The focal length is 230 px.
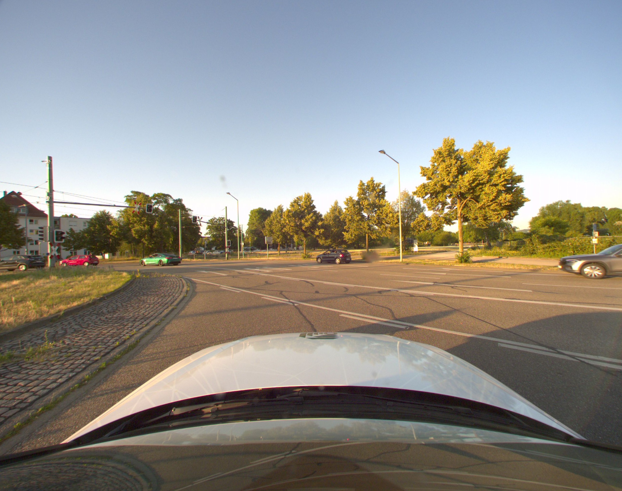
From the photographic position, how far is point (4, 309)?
5366 millimetres

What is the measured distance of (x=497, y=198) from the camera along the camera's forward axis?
1598cm

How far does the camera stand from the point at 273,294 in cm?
769

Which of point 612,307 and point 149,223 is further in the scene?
point 149,223

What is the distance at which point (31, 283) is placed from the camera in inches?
393

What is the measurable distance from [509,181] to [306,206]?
2252 cm

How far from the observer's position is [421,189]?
20.1 m

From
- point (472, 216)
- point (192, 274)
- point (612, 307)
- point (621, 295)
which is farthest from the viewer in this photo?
point (472, 216)

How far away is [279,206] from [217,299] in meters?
40.4

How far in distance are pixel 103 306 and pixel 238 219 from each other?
32.8 meters

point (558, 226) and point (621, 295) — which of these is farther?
point (558, 226)

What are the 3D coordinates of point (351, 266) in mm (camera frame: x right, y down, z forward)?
(2935, 1804, 18883)

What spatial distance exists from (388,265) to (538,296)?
11976mm

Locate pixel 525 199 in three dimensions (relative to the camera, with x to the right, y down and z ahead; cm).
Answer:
(1568, -332, 1733)

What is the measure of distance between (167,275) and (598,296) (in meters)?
18.1

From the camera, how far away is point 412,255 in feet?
98.8

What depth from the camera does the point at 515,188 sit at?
57.8 feet

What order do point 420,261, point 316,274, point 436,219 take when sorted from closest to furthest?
point 316,274
point 436,219
point 420,261

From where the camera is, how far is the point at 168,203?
47.1 metres

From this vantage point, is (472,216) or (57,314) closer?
(57,314)

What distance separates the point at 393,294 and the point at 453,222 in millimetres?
16420

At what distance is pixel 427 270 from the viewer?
1530 cm

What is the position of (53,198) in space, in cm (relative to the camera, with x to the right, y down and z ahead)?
(-1986, -345, 1766)
